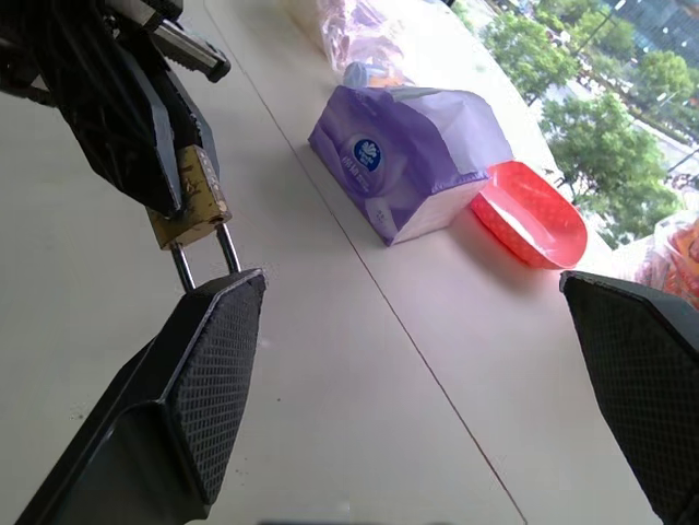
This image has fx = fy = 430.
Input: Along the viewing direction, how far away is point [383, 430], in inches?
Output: Depth: 10.0 in.
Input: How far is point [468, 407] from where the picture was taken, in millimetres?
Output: Maybe 290 mm.
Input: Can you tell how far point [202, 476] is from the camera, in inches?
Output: Close to 2.6 in.
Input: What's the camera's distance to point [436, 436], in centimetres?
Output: Point [436, 436] sits about 26.6 cm away.
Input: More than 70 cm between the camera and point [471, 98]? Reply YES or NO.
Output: NO
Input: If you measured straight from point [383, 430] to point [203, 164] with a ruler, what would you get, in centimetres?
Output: I get 18.8 cm.
